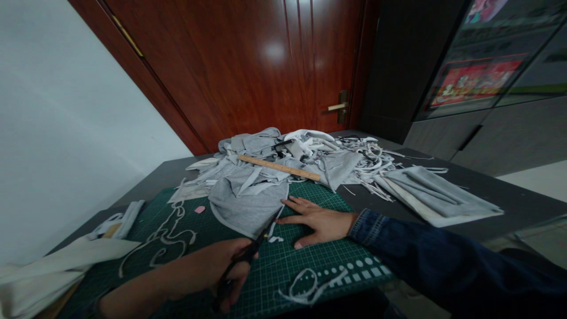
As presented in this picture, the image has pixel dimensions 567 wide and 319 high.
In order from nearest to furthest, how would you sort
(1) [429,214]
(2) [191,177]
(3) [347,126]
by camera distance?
(1) [429,214] → (2) [191,177] → (3) [347,126]

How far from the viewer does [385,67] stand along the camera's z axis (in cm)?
65.1

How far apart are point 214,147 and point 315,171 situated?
642mm

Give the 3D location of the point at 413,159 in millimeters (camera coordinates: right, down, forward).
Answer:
(463, -6, 520)

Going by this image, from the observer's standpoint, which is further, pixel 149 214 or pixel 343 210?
pixel 149 214

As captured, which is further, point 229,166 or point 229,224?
point 229,166

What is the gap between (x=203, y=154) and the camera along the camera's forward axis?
809 millimetres

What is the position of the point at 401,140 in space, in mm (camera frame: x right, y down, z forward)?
(527, -122, 657)

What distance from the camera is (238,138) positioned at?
57.7 centimetres

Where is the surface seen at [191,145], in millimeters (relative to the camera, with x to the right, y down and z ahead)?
(-529, -107, 755)

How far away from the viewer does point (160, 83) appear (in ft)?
1.90

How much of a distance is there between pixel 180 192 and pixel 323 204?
0.47m

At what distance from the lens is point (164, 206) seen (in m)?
0.42

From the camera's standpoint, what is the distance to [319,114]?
2.681ft

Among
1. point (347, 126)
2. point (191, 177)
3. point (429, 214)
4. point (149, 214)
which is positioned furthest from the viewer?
point (347, 126)

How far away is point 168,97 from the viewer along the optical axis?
24.17 inches

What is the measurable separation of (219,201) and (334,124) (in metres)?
0.81

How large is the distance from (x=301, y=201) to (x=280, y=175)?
125 mm

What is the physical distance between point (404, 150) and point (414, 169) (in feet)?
0.70

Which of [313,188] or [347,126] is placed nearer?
[313,188]

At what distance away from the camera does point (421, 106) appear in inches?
21.86

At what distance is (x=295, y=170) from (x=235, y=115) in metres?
0.55

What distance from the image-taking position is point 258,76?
0.65 metres
